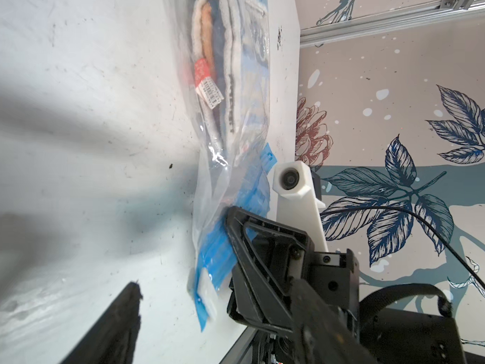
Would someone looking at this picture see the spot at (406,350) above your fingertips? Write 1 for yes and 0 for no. 0
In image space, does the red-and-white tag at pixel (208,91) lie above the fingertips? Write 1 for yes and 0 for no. 1
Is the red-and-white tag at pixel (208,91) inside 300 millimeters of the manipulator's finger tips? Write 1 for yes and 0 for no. 1
